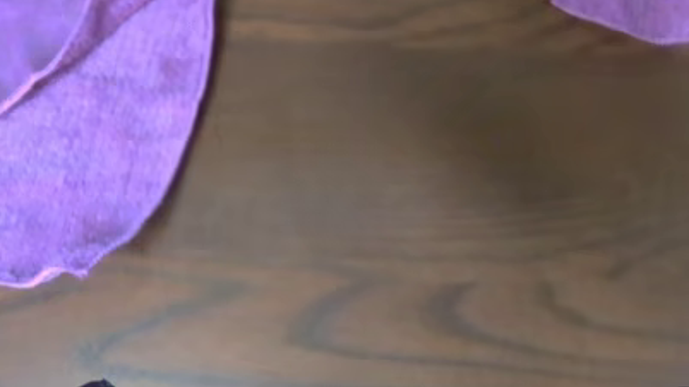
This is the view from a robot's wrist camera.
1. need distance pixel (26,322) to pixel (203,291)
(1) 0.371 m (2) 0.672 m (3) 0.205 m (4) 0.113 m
(4) 0.113 m
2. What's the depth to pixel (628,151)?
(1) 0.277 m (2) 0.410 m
(2) 0.410 m
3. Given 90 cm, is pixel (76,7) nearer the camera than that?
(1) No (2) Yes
(2) Yes
